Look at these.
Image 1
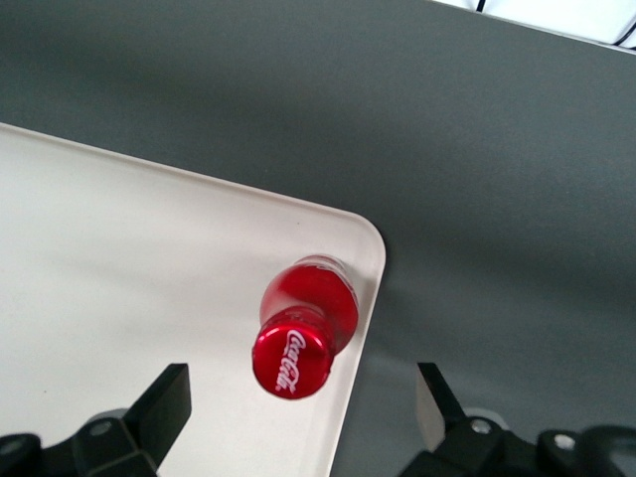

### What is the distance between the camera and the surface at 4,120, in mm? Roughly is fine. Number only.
318

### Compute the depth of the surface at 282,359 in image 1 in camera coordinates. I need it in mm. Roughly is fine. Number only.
133

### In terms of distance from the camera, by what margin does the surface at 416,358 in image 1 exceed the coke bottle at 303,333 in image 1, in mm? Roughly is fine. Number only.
180

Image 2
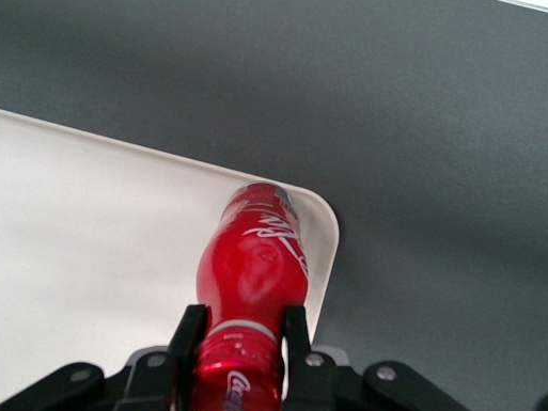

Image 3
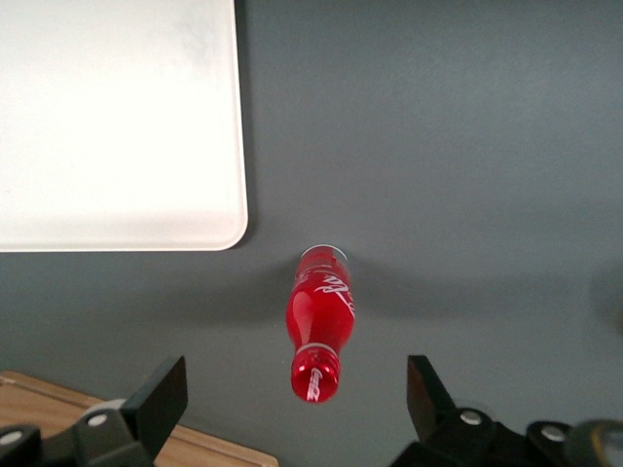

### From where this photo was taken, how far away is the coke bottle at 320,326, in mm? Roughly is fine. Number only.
246

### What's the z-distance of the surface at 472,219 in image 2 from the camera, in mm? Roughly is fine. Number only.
321

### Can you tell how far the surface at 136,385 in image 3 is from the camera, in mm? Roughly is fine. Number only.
429

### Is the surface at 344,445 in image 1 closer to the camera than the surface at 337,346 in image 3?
no

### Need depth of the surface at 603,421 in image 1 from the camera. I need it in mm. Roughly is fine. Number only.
311

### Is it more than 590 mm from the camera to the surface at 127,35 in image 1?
no

